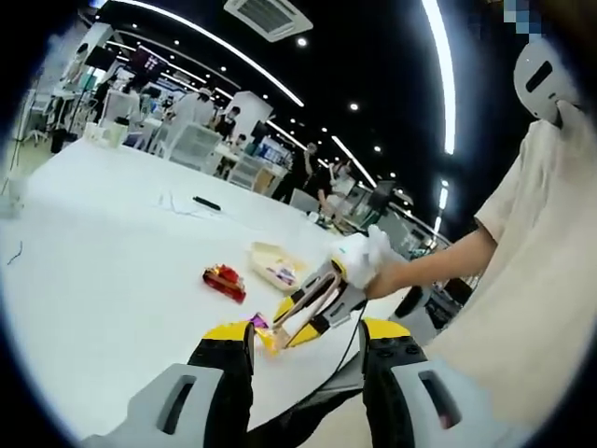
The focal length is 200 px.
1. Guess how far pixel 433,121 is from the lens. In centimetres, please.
232.8 cm
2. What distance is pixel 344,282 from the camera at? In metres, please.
0.277 m
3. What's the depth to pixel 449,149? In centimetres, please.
201.5 cm
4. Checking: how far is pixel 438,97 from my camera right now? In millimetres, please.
1786 mm
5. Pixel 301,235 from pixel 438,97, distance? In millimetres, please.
2738 mm
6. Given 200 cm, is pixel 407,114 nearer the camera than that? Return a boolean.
false
